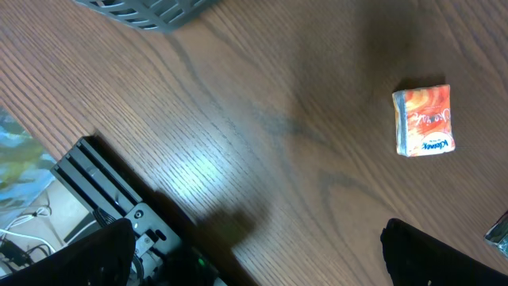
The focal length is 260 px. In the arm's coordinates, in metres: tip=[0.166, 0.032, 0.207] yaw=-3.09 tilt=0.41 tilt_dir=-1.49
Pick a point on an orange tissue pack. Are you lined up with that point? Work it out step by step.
Orange tissue pack: pixel (422, 104)
Going straight down, the gripper lands at: (257, 162)
Error right in the image ≈ 0.175 m
Error up in the image ≈ 0.068 m
Image right, in the arm's axes = (cos(yaw), sin(yaw)) = (cos(-3.09), sin(-3.09)) = (-0.999, -0.052)
Image up, in the arm's axes = (-sin(yaw), cos(yaw)) = (0.052, -0.999)
Move = error right × image right + error up × image up = 0.175 × (-0.999, -0.052) + 0.068 × (0.052, -0.999) = (-0.171, -0.077) m
New position = tip + move = (0.166, 0.032) + (-0.171, -0.077) = (-0.005, -0.045) m
Length of the move = √((-0.171)² + (-0.077)²) = 0.188 m
Lined up (within 0.02 m)? 0.188 ≥ 0.02, so no
